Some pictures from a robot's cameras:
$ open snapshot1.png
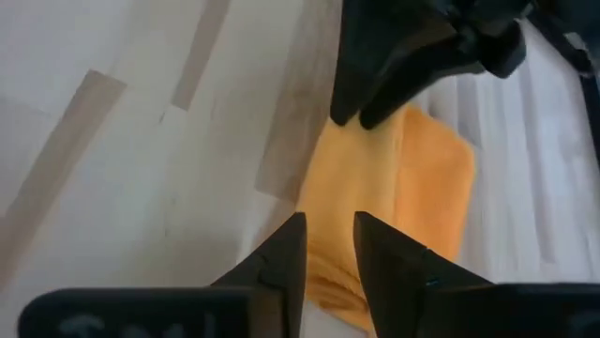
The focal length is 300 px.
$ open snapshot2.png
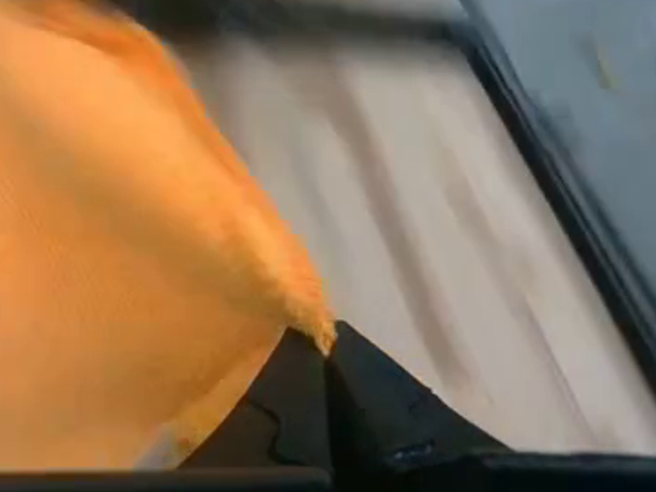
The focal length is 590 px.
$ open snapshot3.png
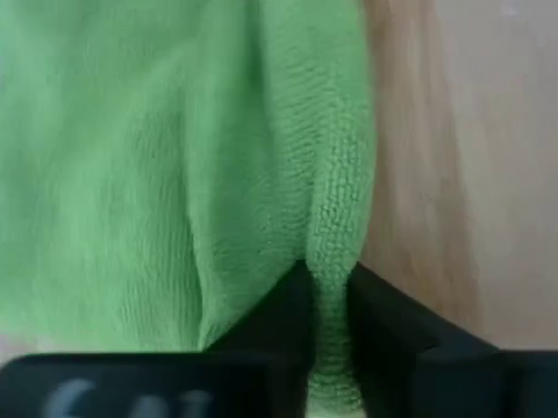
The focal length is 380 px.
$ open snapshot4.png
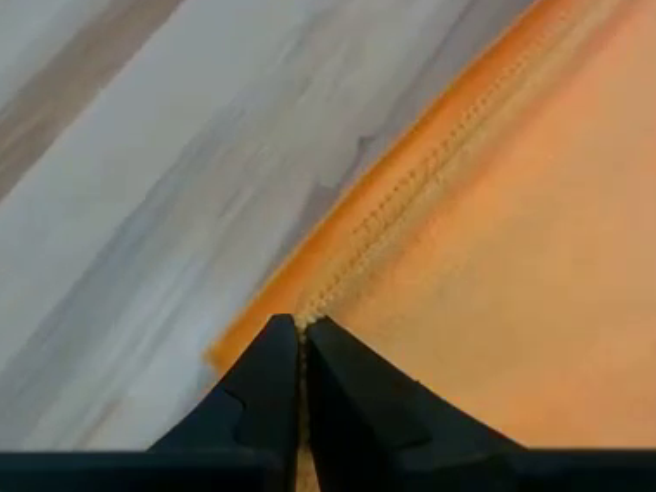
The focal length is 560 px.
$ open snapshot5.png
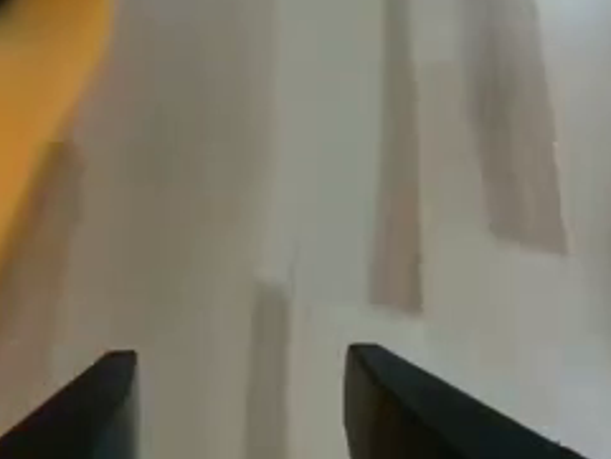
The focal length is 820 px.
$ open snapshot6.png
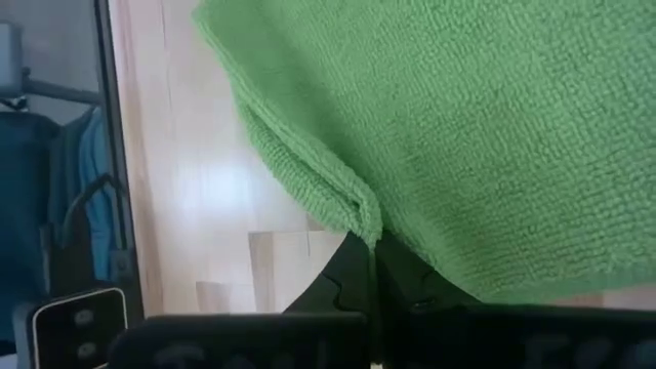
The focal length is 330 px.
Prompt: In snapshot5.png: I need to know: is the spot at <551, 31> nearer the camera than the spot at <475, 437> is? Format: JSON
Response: {"estimate": false}

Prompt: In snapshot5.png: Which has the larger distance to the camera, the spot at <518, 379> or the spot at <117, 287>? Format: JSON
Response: {"estimate": "spot at <518, 379>"}

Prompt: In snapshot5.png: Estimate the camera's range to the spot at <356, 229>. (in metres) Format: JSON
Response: {"estimate_m": 0.214}

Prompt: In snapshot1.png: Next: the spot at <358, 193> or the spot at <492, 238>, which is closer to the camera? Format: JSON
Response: {"estimate": "spot at <358, 193>"}

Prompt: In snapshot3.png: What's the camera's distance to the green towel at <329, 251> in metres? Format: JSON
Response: {"estimate_m": 0.095}

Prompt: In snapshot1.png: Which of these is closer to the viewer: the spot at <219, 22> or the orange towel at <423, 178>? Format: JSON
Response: {"estimate": "spot at <219, 22>"}

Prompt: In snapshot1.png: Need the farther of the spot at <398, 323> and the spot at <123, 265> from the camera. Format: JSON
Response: {"estimate": "spot at <123, 265>"}

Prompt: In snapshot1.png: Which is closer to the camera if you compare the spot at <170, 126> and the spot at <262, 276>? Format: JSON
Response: {"estimate": "spot at <262, 276>"}

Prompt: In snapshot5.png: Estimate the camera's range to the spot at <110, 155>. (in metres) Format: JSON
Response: {"estimate_m": 0.192}

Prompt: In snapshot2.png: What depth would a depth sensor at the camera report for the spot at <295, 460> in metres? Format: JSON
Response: {"estimate_m": 0.060}

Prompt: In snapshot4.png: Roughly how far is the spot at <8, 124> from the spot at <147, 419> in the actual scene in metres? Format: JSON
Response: {"estimate_m": 0.131}

